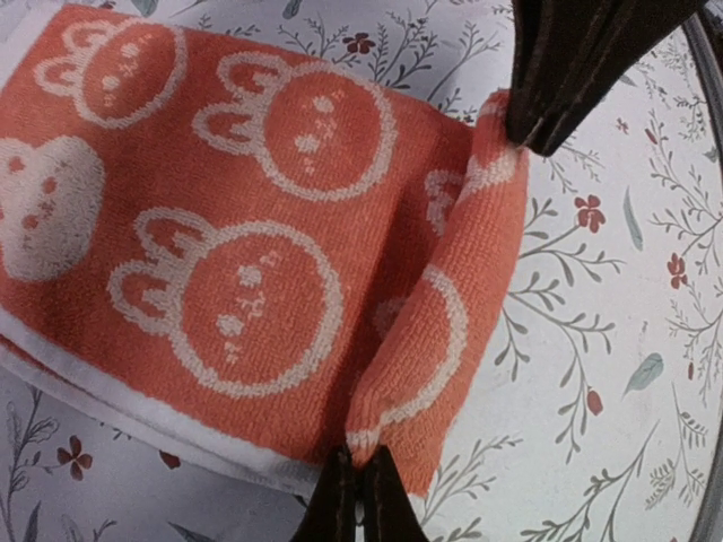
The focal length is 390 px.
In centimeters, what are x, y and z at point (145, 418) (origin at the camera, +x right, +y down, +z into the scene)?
(-5.9, 4.2, 8.9)

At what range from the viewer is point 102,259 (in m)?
0.095

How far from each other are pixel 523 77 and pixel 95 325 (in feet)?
0.452

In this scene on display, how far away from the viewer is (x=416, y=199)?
11.3 cm

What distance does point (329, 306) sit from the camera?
10.3cm

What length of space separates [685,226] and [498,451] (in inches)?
6.18

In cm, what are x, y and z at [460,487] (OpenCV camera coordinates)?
(3.3, 7.1, 10.7)

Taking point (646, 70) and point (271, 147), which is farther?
point (646, 70)

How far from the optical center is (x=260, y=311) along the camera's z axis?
0.099 m

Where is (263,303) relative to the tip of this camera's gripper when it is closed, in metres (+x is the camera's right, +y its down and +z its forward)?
(-0.026, -0.042, 0.006)

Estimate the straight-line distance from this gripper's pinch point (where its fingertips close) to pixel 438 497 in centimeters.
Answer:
3.5

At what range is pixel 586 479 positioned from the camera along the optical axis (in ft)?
0.370

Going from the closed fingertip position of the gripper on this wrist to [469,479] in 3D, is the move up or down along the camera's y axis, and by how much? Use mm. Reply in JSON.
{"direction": "down", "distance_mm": 17}

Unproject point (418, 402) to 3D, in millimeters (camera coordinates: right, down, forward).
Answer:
(15, 33, 89)

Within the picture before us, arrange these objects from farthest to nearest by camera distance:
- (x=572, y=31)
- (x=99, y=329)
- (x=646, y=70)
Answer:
1. (x=646, y=70)
2. (x=99, y=329)
3. (x=572, y=31)

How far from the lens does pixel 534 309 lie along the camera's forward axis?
127mm

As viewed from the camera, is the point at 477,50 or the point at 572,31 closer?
the point at 572,31

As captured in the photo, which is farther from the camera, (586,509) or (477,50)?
(477,50)

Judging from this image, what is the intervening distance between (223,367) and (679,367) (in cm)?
18.8

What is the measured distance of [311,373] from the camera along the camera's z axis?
97mm

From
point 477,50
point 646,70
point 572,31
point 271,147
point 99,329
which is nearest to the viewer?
point 572,31

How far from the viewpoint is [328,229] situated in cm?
10.9

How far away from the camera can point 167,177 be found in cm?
10.5

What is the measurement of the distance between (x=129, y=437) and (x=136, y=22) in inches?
6.11

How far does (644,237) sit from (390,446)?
14.9 centimetres

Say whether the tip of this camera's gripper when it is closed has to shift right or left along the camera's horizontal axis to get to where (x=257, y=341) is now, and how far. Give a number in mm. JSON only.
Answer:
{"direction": "left", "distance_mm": 27}
